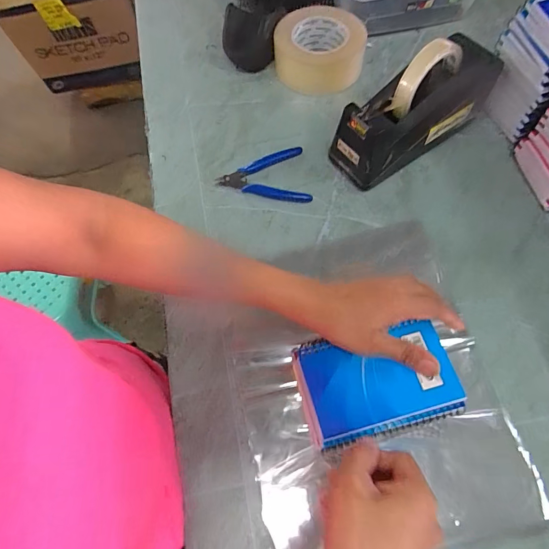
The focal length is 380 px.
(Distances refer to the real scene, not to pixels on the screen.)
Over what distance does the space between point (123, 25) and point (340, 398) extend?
1645mm

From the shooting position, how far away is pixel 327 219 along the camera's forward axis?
0.478 metres

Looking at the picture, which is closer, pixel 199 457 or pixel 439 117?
pixel 199 457

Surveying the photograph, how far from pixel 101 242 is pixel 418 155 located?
0.421 metres

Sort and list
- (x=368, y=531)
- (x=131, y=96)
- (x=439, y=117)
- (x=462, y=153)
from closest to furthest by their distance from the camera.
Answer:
(x=368, y=531) → (x=439, y=117) → (x=462, y=153) → (x=131, y=96)

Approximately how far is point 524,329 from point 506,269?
7.1 centimetres

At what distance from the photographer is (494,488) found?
1.156 ft

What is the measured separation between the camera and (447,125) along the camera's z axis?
488mm

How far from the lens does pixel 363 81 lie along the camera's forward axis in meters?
0.589

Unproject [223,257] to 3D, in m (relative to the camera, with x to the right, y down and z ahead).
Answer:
(-0.042, -0.014, 0.315)

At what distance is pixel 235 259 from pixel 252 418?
17.4 cm

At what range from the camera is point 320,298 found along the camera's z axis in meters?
0.313

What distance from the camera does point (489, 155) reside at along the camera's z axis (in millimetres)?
513

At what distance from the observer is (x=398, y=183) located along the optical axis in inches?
19.64

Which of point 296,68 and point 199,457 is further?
point 296,68

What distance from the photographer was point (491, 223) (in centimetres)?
46.3

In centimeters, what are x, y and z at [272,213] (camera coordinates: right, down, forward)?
(-0.2, -7.8, 48.3)

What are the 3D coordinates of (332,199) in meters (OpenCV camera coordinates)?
(0.075, -0.096, 0.489)

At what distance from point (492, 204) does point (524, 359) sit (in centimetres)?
19.3

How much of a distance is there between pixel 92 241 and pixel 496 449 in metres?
0.413

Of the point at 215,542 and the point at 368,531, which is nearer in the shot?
the point at 368,531

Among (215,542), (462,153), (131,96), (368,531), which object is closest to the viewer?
(368,531)

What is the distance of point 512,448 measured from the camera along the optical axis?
1.199ft
